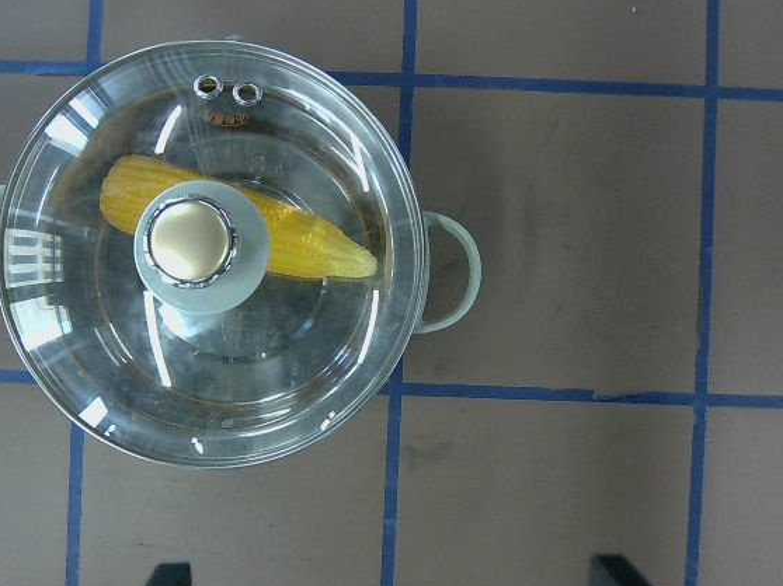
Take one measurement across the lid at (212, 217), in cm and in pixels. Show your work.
True size ≈ 24.3 cm
Endpoints: (212, 41), (212, 466)
Apparent size = 466 - 41 = 425 px
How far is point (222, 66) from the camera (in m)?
0.372
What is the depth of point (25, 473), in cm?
50.1
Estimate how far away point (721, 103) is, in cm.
49.8
